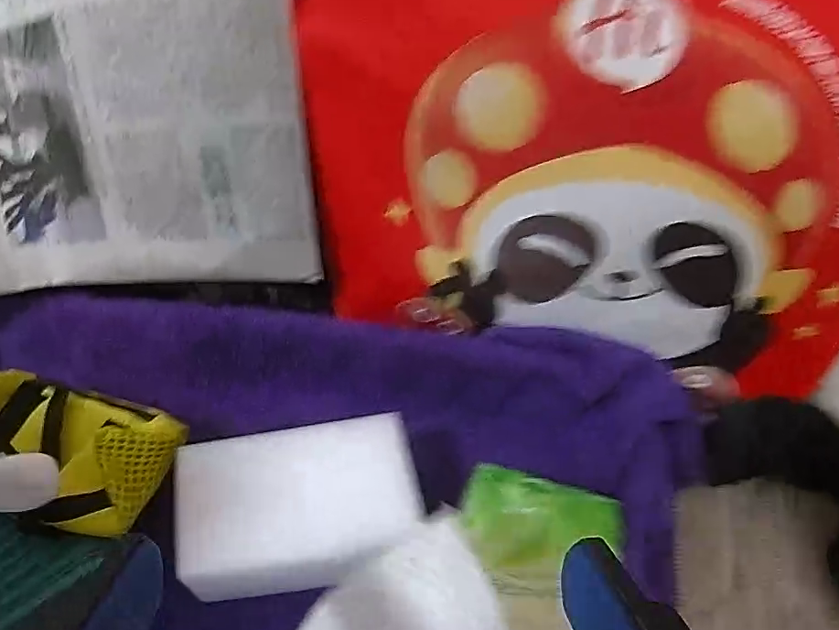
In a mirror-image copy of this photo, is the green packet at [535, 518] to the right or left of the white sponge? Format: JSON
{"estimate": "left"}
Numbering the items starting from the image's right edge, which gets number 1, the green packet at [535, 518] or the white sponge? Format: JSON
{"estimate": "the green packet"}
